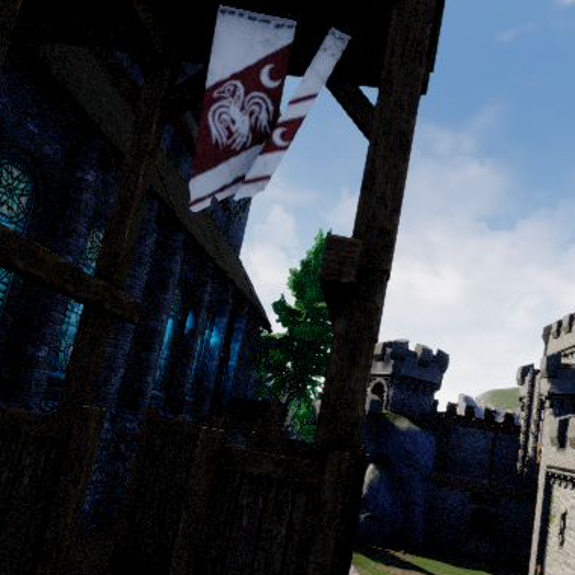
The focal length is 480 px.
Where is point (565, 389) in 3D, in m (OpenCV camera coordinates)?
(23.25, 8.53, 37.11)

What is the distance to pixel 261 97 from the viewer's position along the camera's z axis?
730cm

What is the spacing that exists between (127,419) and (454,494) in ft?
110

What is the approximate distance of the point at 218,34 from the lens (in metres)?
7.42

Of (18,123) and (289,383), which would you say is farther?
(289,383)

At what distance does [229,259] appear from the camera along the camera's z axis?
24020 mm

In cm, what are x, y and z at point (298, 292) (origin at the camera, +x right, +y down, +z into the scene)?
(79, 46, 2821)

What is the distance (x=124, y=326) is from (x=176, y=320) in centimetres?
435

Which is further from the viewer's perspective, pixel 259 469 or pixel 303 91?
pixel 303 91

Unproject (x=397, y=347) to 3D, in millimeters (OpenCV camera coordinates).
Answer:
(10576, 5834, 44847)

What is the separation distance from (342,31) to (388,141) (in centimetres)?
392

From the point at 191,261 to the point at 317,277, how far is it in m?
10.6

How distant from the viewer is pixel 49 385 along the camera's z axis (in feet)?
36.8

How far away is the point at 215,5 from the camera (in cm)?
746

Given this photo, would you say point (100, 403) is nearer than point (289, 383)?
Yes

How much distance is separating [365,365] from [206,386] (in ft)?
59.6

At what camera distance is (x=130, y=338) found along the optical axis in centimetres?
1388

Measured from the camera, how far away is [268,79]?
727 cm

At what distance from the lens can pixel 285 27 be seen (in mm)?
7215

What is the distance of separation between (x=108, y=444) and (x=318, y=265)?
56.1 ft

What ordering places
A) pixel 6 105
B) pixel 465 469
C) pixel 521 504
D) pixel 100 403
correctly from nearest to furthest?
pixel 6 105 < pixel 100 403 < pixel 521 504 < pixel 465 469

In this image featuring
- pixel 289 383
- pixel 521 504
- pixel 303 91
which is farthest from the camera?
pixel 521 504

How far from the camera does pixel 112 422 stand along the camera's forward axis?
44.6ft
